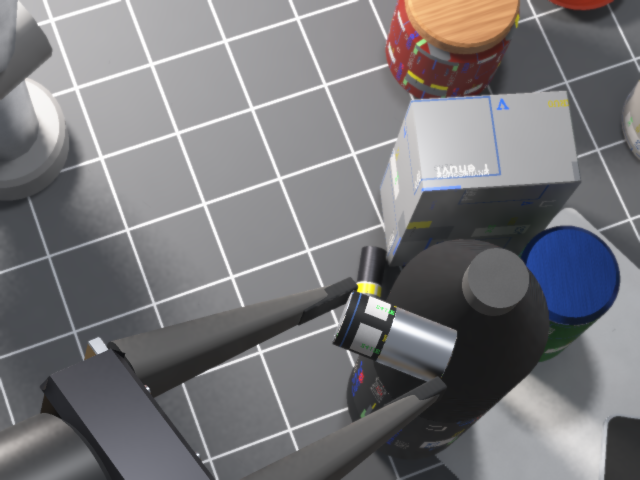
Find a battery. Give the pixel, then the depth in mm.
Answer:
(394, 337), 589 mm

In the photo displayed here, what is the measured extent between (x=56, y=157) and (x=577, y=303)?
0.375 m

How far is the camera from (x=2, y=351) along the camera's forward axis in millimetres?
938

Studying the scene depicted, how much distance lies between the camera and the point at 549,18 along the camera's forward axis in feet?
3.436

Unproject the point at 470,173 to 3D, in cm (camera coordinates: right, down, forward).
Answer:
(9.2, -4.1, 82.5)

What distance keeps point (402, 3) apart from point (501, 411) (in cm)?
29.5

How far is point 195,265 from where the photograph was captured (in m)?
0.967

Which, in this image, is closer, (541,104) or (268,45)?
(541,104)

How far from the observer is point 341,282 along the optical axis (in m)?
0.608

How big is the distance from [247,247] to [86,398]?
477mm

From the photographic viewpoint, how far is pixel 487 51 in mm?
942

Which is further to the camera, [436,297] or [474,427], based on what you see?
[474,427]

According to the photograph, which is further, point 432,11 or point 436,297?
point 432,11

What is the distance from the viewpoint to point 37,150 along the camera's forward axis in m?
0.947

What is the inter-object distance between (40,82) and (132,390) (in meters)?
0.537

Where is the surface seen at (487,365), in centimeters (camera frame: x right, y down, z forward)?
(8.6, 6.5, 69.6)

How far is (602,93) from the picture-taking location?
1.032 meters

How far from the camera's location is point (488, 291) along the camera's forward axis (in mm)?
649
